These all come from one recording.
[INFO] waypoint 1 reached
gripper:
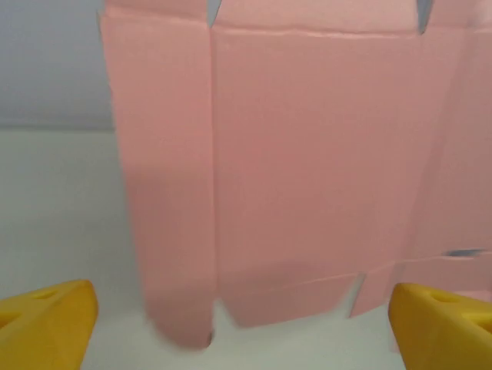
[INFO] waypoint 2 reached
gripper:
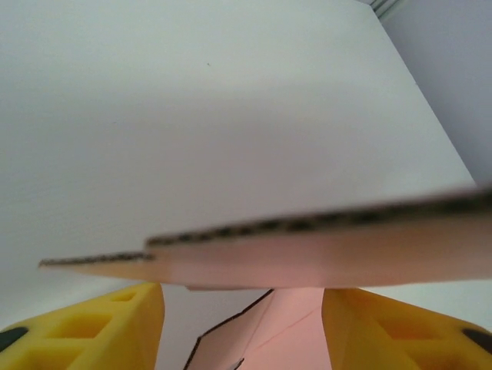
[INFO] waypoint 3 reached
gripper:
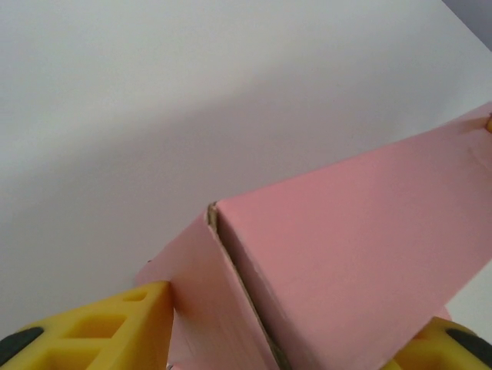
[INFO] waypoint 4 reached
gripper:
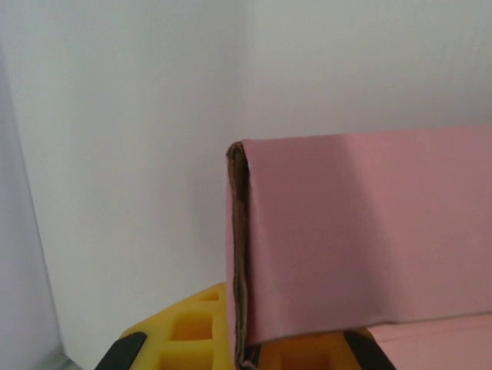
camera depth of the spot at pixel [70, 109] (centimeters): 30
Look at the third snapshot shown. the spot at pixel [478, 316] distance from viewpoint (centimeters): 23
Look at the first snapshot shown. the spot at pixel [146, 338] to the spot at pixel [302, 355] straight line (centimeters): 18
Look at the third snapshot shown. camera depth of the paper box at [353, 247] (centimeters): 7
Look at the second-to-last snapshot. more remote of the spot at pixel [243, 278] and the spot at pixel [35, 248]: spot at pixel [35, 248]
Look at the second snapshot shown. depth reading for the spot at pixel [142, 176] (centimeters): 21
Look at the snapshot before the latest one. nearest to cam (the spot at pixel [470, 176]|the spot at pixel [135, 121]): spot at pixel [470, 176]
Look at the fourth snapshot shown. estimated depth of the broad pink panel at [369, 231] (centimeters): 6
